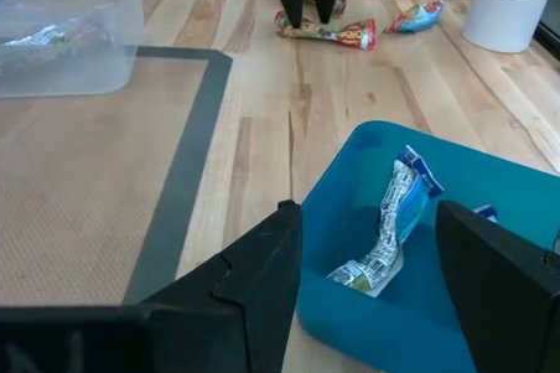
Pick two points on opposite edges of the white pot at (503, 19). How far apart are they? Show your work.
Actual size ~ 8.9 cm
Edges: (470, 6), (537, 23)
Apparent size = sqrt((537 - 470)**2 + (23 - 6)**2) = 69 px
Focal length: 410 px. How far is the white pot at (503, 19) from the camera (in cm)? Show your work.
Depth = focal length * actual size / apparent size = 410 * 8.9 / 69 = 52.9 cm
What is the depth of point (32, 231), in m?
0.248
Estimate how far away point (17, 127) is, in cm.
32.2
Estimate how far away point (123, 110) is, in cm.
35.3
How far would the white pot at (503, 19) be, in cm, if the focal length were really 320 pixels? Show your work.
Depth = focal length * actual size / apparent size = 320 * 8.9 / 69 = 41.3 cm
